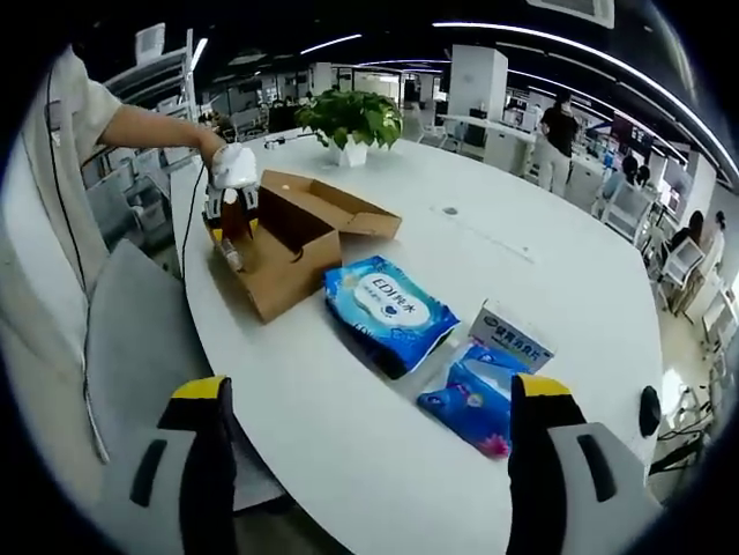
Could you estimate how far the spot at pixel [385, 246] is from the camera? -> 0.467 m
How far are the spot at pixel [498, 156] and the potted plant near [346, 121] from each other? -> 2.727 m
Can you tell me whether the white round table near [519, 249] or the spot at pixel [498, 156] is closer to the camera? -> the white round table near [519, 249]
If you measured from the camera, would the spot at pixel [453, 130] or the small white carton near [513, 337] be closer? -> the small white carton near [513, 337]
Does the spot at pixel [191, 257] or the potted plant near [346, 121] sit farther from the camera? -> the potted plant near [346, 121]
